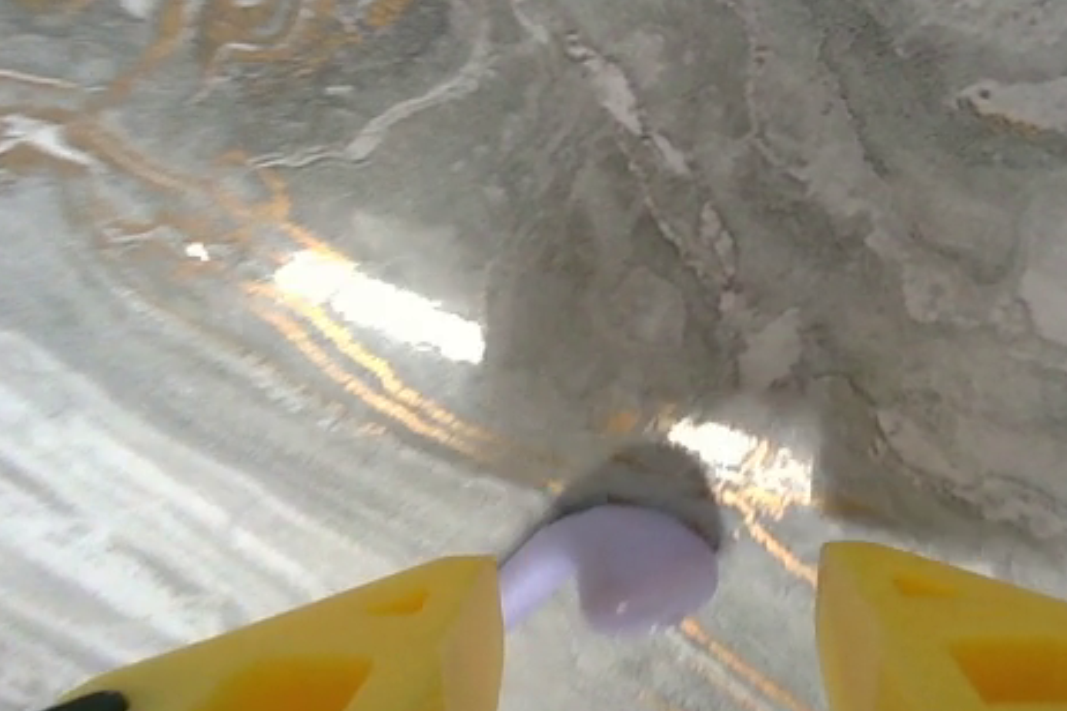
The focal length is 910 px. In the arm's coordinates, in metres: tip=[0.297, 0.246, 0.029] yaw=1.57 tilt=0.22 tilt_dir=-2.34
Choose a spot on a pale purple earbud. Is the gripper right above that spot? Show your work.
Pale purple earbud: at (640, 569)
Going straight down, the gripper lands at: (670, 535)
Offset right in the image ~ -0.003 m
Offset up in the image ~ -0.003 m
Image right, in the arm's axes = (cos(yaw), sin(yaw)) = (cos(1.57), sin(1.57)) = (0.001, 1.000)
Image up, in the arm's axes = (-sin(yaw), cos(yaw)) = (-1.000, 0.001)
Move = offset right * image right + offset up * image up = -0.003 * (0.001, 1.000) + (-0.003) * (-1.000, 0.001) = (0.003, -0.003) m
Goal = tip + move = (0.297, 0.246) + (0.003, -0.003) = (0.300, 0.243) m
Distance to move = sqrt(0.003**2 + (-0.003)**2) = 0.004 m
Lined up (within 0.02 m)? 0.004 < 0.02, so yes
